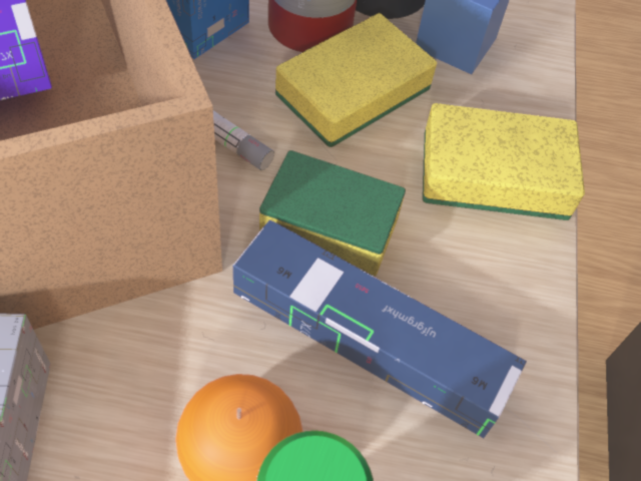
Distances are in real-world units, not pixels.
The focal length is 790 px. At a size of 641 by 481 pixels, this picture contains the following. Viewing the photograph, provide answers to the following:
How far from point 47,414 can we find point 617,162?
1404mm

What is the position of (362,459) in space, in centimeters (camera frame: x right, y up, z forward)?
(1.9, -9.9, 35.6)

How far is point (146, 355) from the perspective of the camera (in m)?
0.518

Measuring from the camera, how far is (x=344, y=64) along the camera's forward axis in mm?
633

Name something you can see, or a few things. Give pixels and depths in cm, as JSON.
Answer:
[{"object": "sponge", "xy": [354, 79], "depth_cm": 62.5}, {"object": "box", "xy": [378, 328], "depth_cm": 49.9}, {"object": "battery", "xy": [241, 143], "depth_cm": 60.0}]

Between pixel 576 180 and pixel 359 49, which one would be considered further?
pixel 359 49

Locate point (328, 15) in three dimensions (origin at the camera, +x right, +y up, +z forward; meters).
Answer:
(0.006, 0.185, 0.649)

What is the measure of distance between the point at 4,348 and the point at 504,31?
1.662 feet

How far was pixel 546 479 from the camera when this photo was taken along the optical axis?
0.493m

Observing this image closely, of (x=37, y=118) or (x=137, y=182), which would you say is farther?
(x=37, y=118)

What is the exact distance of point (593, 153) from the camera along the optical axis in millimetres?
1635

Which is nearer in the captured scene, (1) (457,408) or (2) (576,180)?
(1) (457,408)

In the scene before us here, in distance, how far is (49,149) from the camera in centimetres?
39.4

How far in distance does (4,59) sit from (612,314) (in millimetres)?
1177

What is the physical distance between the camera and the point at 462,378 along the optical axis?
19.07 inches

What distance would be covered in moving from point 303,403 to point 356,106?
0.235 m

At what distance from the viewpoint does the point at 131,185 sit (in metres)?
0.442

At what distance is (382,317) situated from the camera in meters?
0.503
